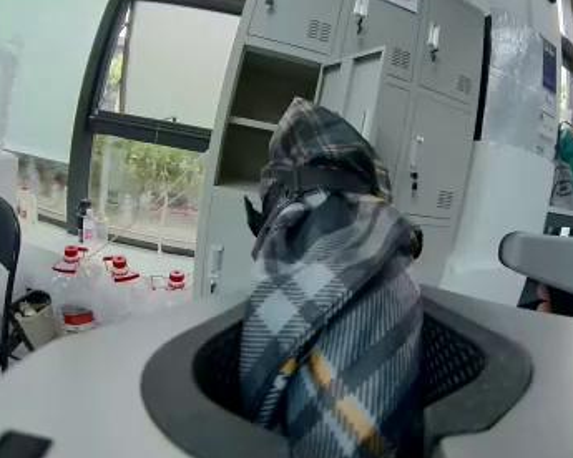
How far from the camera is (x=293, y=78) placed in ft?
3.00

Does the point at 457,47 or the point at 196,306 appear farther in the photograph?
the point at 457,47

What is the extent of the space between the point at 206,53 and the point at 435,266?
1676 mm

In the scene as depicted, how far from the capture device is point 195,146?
1.35 metres

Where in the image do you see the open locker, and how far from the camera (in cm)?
(258, 136), 107.4 cm

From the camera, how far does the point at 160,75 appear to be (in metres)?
1.32

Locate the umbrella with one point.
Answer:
(333, 327)

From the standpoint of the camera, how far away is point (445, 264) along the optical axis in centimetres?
90.4

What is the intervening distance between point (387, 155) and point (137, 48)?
1641 millimetres

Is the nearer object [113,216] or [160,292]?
[160,292]

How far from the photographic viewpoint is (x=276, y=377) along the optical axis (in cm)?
8.3

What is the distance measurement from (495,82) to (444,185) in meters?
0.54

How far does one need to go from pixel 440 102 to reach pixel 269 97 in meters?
0.72

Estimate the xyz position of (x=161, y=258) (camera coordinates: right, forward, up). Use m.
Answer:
(-0.707, 1.427, -0.182)

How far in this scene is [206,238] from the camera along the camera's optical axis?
775mm

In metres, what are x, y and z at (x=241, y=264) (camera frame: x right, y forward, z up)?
(-0.141, 0.811, -0.113)

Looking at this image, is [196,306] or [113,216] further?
[113,216]

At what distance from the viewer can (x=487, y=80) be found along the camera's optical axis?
2.298 ft

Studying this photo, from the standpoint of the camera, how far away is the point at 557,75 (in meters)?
0.98
